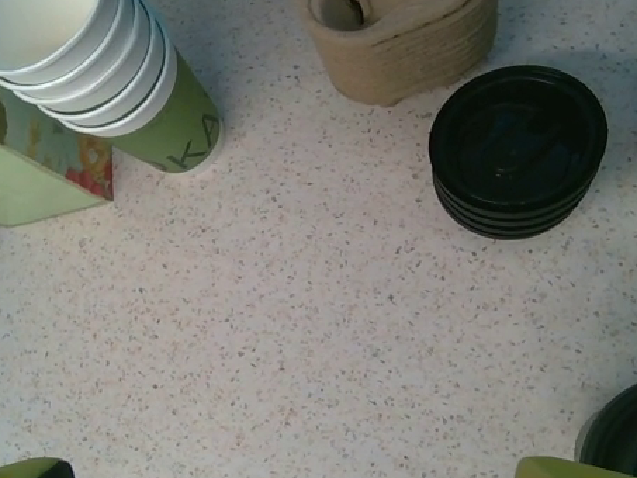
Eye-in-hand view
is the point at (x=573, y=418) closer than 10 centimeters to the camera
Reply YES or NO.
NO
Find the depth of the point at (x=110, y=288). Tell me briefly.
The distance between the lens and the point at (x=110, y=288) is 42.0 centimeters.
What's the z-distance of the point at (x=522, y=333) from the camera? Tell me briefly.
Measured from the camera, the point at (x=522, y=333) is 33.6 centimeters away.
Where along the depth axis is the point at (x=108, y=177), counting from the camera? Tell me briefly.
The point at (x=108, y=177) is at a depth of 44.0 centimeters.
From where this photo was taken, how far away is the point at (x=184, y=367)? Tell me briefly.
The distance between the lens and the point at (x=184, y=367) is 38.7 centimeters.
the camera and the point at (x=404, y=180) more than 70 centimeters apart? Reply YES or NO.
NO
